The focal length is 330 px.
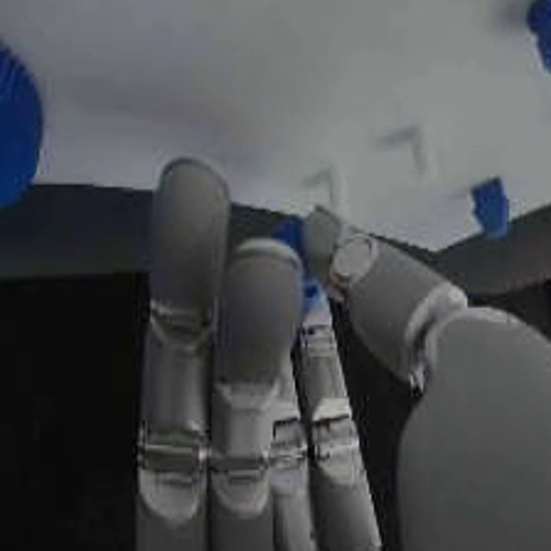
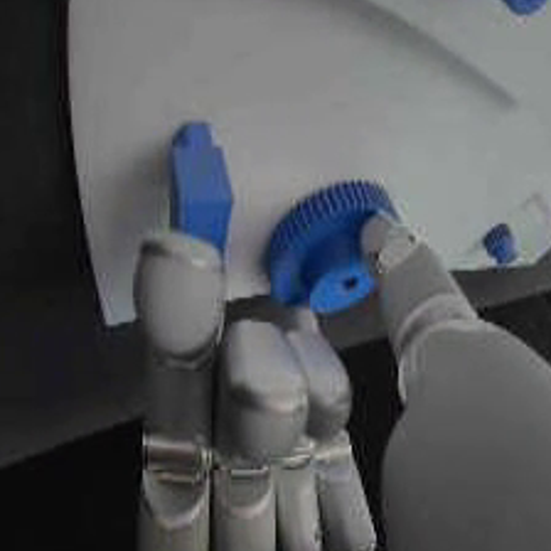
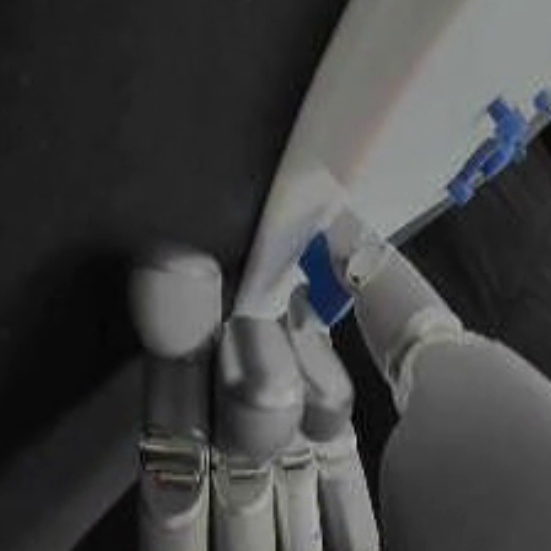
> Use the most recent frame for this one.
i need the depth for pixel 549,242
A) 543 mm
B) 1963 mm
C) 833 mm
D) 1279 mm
D
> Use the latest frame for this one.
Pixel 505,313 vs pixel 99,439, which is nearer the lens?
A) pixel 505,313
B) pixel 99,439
B
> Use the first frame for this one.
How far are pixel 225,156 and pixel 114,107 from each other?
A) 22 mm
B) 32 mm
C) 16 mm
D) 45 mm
D
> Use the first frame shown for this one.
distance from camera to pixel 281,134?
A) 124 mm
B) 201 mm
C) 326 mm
A
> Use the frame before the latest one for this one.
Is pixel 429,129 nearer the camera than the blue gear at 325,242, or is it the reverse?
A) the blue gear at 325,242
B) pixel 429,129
B
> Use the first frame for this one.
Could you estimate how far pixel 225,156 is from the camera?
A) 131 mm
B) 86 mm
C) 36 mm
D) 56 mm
A
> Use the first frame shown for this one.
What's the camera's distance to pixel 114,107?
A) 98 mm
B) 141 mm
A
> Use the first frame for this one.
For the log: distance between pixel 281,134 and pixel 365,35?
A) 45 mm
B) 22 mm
A
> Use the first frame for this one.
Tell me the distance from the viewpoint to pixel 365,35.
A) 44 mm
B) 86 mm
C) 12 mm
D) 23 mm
B
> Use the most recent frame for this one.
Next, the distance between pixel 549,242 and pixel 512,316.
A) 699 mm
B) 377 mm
A
